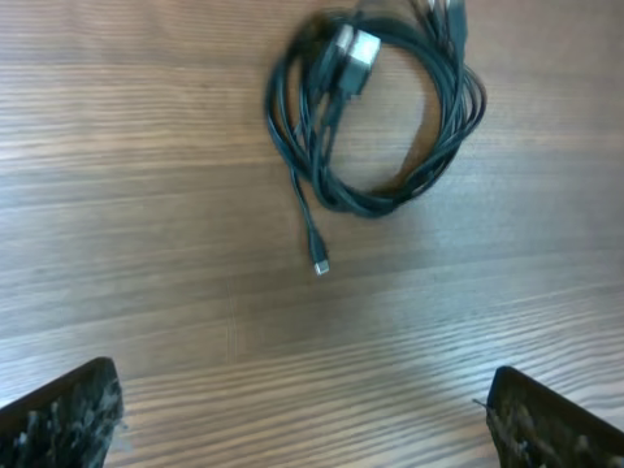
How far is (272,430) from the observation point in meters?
0.280

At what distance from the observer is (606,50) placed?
330 millimetres

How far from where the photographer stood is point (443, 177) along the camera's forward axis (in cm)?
29.5

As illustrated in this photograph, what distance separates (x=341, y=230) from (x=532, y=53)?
193 mm

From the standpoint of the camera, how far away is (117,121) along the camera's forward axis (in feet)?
0.710

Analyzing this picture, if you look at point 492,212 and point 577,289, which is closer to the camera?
point 492,212

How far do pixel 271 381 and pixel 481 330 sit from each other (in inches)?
6.80

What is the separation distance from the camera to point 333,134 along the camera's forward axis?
25.8cm

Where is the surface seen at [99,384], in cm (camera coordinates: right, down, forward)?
(-4.4, 3.1, 8.6)

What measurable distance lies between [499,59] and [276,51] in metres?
0.163

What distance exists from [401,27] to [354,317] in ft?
0.618

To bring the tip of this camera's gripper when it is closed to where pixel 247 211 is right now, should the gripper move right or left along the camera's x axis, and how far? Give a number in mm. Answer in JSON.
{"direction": "left", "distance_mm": 37}

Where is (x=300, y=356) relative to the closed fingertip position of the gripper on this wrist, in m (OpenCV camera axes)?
(-0.006, 0.047, 0.183)

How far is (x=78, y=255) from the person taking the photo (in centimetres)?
22.0

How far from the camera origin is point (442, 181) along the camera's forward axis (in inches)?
11.62

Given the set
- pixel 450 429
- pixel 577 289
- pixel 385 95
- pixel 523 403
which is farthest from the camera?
pixel 577 289

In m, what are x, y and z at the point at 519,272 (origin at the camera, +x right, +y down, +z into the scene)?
(0.166, 0.031, 0.337)

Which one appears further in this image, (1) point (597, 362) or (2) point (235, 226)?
(1) point (597, 362)

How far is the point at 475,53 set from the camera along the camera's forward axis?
287 millimetres

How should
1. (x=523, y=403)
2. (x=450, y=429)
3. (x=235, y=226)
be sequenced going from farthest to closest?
1. (x=450, y=429)
2. (x=235, y=226)
3. (x=523, y=403)

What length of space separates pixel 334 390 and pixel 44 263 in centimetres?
19.6

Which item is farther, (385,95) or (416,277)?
(416,277)

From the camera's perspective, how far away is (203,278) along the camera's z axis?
9.69 inches

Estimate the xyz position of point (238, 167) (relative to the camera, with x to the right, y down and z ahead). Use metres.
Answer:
(-0.042, -0.038, 0.243)

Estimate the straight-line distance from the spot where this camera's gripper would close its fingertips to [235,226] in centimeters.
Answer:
16.3

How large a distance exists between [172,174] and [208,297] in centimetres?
7.4

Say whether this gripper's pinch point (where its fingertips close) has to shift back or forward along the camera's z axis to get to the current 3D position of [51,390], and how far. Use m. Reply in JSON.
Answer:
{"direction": "back", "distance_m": 0.021}
